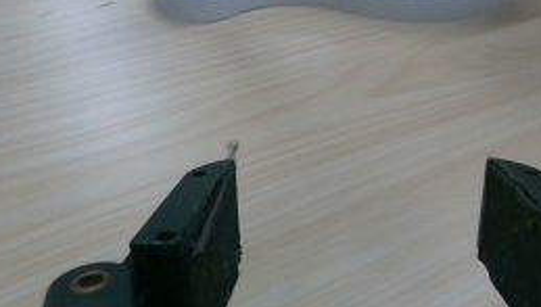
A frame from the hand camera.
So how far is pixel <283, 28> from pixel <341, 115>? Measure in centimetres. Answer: 8.7 cm
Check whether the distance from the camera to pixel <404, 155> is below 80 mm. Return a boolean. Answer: false
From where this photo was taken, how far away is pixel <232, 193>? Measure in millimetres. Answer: 97 mm
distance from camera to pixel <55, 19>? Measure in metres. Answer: 0.273 m
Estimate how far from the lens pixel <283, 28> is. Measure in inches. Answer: 10.4 in
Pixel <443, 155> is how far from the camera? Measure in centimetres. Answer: 18.3 cm
